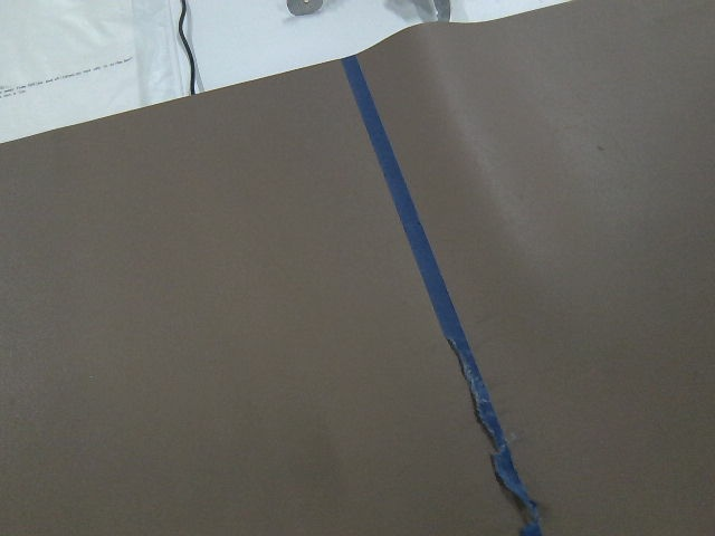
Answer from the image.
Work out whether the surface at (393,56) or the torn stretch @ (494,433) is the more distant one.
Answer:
the surface at (393,56)
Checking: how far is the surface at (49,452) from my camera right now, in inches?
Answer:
~9.9 inches
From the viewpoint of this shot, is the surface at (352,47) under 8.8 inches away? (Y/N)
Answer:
N
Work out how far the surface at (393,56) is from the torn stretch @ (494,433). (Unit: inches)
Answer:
~9.5 inches
